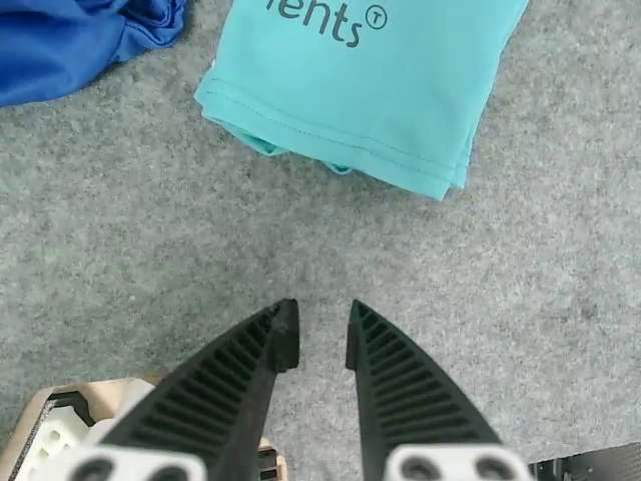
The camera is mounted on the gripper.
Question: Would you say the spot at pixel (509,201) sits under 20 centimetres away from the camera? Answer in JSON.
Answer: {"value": false}

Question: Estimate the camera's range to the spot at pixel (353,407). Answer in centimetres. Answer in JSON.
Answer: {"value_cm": 26.9}

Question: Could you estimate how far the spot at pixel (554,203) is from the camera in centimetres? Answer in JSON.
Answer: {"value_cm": 28.3}

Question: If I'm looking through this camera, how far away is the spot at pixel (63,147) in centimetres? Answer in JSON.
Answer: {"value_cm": 21.8}

